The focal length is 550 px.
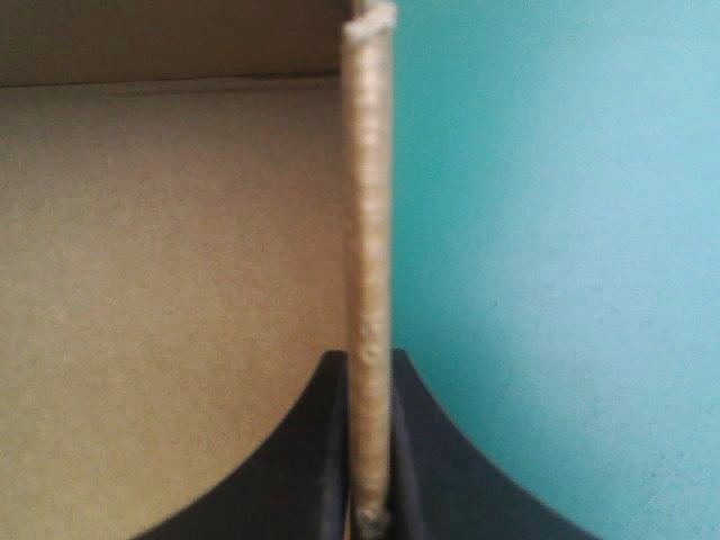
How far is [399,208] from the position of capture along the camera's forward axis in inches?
14.21

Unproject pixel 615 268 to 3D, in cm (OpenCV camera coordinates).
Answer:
(14.3, 1.4, 31.1)

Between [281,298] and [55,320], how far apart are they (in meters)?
0.080

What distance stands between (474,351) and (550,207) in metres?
0.098

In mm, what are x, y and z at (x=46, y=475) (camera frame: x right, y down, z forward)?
(-109, 81, 195)

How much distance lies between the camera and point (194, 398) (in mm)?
183

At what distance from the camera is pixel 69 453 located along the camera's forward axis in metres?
0.193

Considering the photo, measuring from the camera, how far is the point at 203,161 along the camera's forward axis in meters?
0.173

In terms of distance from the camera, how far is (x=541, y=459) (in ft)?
0.957

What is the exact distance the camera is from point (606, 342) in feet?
0.987

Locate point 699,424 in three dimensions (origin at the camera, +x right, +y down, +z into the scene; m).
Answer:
(0.168, 0.089, 0.276)

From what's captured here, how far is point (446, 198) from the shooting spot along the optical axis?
0.355 m

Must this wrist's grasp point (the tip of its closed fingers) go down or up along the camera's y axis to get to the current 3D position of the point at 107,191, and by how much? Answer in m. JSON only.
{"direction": "up", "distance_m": 0.049}

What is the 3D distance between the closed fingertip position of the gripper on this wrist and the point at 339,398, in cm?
2.8

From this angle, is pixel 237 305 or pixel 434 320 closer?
pixel 237 305

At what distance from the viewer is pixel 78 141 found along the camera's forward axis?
17.8 centimetres

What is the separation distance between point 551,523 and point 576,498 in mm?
255

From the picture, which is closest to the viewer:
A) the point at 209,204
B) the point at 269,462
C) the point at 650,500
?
the point at 269,462

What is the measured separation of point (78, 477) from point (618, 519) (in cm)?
24.3

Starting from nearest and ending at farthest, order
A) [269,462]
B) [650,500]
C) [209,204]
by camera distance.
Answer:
[269,462]
[209,204]
[650,500]

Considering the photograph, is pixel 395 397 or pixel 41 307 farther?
pixel 41 307

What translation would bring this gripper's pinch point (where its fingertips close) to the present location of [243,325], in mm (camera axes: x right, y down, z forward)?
(-38, -6, 55)

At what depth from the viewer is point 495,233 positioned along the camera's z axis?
33.8 centimetres

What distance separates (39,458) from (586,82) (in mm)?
347

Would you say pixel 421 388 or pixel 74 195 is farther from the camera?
pixel 74 195

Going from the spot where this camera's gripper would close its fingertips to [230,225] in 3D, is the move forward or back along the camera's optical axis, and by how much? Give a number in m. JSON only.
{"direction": "forward", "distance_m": 0.052}

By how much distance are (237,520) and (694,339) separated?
11.61 inches
